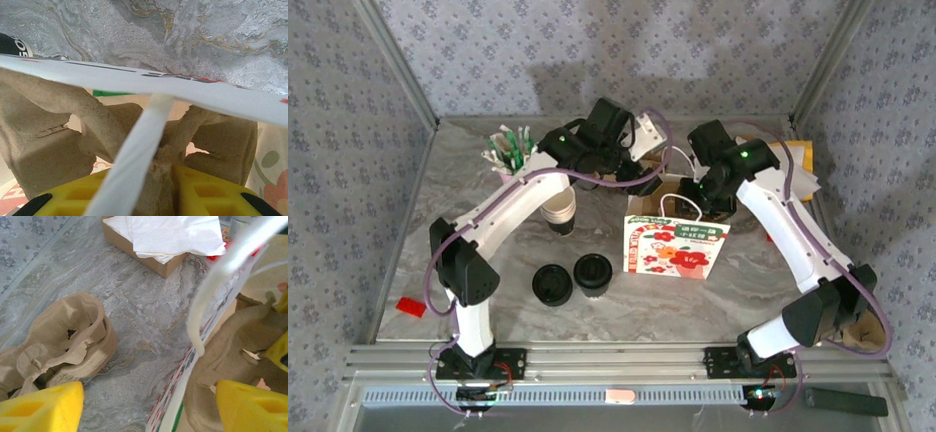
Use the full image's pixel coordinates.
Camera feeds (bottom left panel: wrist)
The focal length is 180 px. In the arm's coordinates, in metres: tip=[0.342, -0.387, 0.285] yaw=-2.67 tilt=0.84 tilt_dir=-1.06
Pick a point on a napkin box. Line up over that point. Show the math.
Napkin box: at (152, 242)
Where the gripper would land: (154, 396)
Gap right in the picture ~ 0.002 m
Gap up in the picture ~ 0.303 m
Picture right, in the arm's axes = (cos(yaw), sin(yaw)) = (cos(-2.67), sin(-2.67)) = (-0.891, -0.454)
Picture up, in the arm's axes = (-sin(yaw), cos(yaw)) = (0.454, -0.891)
Move = gap right * picture right + gap up * picture up = 0.002 * (-0.891, -0.454) + 0.303 * (0.454, -0.891) = (0.136, -0.271) m
Goal = tip + move = (0.342, -0.387) + (0.136, -0.271) = (0.478, -0.658) m
Distance to move = sqrt(0.136**2 + (-0.271)**2) = 0.303 m
Lined up before moving (within 0.02 m)? 0.303 >= 0.02, so no
